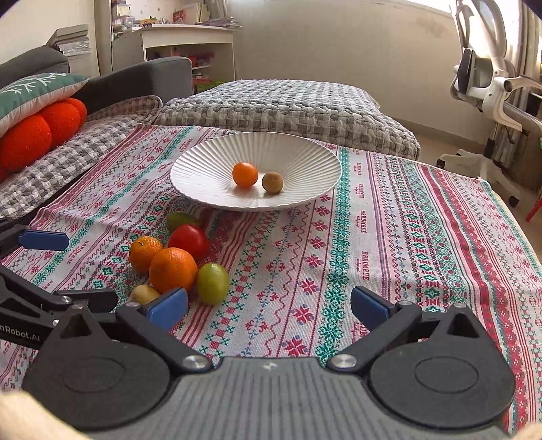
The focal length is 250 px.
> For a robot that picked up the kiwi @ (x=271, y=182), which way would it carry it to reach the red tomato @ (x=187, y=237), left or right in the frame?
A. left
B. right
A
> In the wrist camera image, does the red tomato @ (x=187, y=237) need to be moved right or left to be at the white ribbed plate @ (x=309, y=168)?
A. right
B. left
A
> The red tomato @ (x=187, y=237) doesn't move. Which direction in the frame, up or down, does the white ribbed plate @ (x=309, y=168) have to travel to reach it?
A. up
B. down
B
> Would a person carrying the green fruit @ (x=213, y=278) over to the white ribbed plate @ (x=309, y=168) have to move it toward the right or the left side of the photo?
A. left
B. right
B
